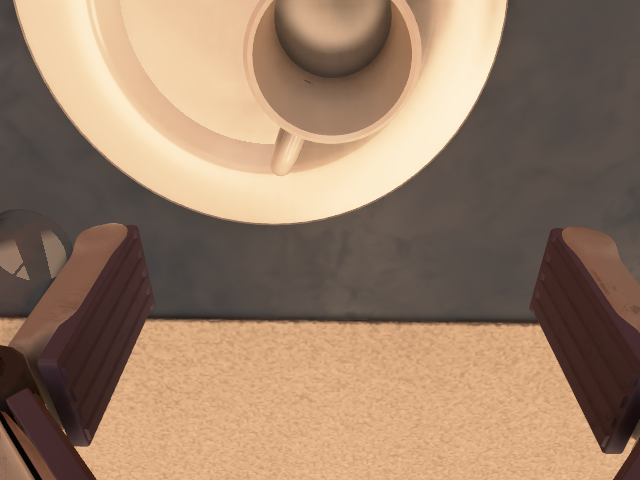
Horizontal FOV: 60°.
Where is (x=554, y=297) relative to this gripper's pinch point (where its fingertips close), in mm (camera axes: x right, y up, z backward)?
(49, -7, 10)

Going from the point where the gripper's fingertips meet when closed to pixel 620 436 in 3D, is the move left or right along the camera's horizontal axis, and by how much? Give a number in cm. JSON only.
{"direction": "right", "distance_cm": 5.0}

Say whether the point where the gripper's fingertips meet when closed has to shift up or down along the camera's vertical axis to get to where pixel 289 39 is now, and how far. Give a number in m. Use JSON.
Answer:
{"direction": "up", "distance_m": 0.118}

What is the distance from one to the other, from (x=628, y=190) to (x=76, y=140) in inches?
14.36

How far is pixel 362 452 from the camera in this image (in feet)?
1.713

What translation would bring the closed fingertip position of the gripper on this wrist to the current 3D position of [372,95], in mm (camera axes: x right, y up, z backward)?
(21, 79, -140)

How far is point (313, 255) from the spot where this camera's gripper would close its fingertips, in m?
0.266

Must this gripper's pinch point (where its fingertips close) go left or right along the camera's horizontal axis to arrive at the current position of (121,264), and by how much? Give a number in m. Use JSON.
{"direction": "left", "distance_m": 0.049}

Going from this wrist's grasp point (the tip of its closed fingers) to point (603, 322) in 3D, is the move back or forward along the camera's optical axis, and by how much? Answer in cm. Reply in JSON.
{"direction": "back", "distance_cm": 3.2}

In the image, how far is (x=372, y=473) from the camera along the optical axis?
54.0 cm

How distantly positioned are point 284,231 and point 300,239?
0.013 meters

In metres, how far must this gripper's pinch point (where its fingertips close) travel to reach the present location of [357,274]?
0.276

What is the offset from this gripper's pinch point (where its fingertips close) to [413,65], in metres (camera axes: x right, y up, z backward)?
(0.034, 0.081, -0.098)

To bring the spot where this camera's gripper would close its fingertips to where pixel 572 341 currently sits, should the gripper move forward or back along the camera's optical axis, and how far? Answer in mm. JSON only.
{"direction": "back", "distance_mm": 20}

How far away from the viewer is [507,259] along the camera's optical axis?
0.400 m

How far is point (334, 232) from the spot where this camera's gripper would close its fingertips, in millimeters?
255

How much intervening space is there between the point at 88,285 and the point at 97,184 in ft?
0.943

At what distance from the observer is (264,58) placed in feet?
0.865

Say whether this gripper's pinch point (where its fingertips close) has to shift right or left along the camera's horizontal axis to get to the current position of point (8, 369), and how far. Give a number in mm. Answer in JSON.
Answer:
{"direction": "left", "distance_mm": 57}

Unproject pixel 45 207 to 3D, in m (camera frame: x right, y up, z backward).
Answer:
(-0.192, 0.023, -0.385)
